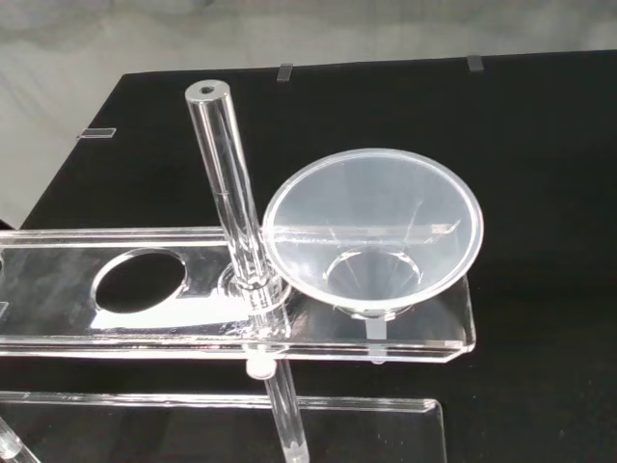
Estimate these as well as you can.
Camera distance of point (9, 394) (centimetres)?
47.1 cm, roughly.
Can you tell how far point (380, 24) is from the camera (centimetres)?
The depth is 111.6 cm.
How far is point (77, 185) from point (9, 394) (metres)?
Estimated: 0.271 m.
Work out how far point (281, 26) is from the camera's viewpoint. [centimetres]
112.0 cm or so.
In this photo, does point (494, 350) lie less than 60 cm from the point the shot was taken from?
Yes.
